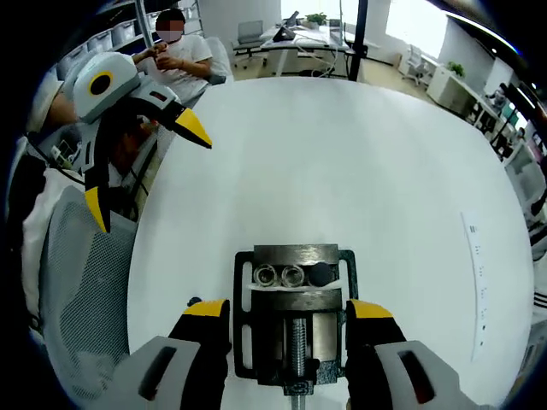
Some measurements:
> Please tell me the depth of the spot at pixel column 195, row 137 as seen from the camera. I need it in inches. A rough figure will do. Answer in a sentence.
The spot at pixel column 195, row 137 is at a depth of 6 in.
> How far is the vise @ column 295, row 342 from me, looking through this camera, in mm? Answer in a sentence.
Looking through the camera, the vise @ column 295, row 342 is about 134 mm away.
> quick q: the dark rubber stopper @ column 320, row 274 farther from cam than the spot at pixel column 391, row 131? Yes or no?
No
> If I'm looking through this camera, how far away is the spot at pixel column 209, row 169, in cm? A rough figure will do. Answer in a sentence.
The z-distance from the camera to the spot at pixel column 209, row 169 is 27 cm.
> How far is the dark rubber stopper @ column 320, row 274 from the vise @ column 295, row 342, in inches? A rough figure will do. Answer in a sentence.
A straight line from the dark rubber stopper @ column 320, row 274 to the vise @ column 295, row 342 would be 3 in long.
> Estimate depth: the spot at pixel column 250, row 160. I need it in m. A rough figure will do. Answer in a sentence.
The distance between the lens and the spot at pixel column 250, row 160 is 0.27 m.
